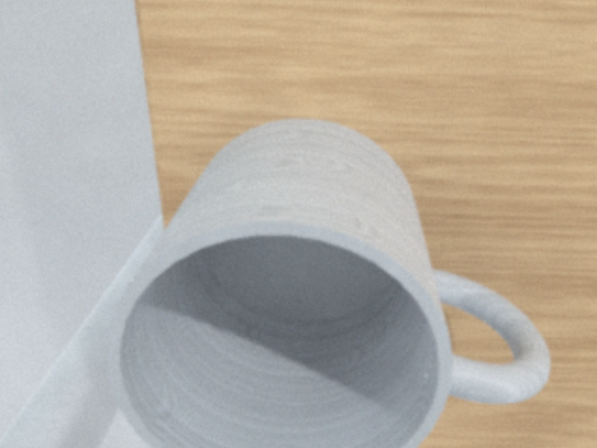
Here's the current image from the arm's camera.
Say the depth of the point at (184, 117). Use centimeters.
Roughly 18.5 cm
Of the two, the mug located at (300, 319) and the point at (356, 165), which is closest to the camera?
The point at (356, 165)
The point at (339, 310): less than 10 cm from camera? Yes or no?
No
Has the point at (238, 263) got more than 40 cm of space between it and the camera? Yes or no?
No
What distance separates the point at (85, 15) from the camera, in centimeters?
Roughly 103.6 cm
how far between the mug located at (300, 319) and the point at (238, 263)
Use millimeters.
Roughly 31 mm
